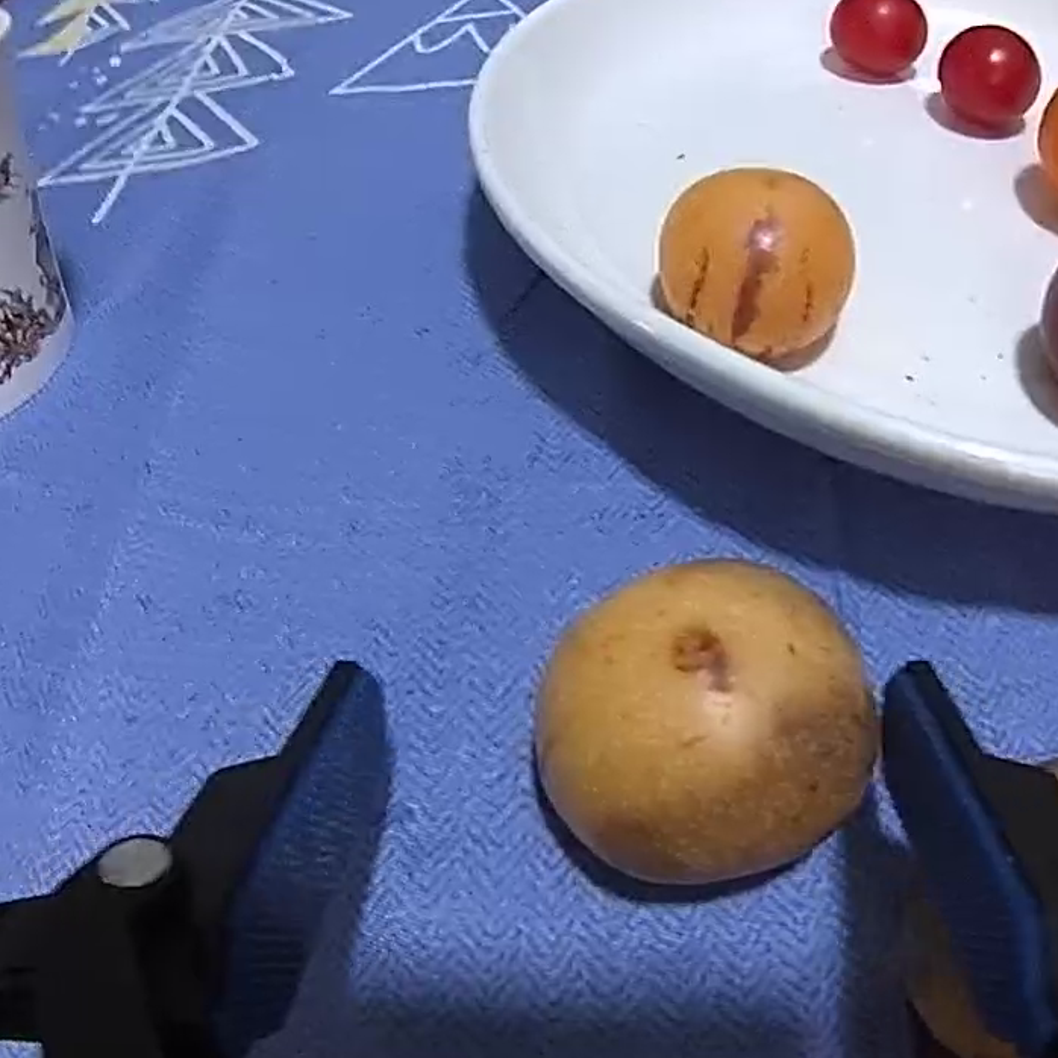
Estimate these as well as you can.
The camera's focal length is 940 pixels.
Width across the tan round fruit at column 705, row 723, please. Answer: 4.3 cm
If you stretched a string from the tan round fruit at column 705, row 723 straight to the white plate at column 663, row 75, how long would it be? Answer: 21.0 cm
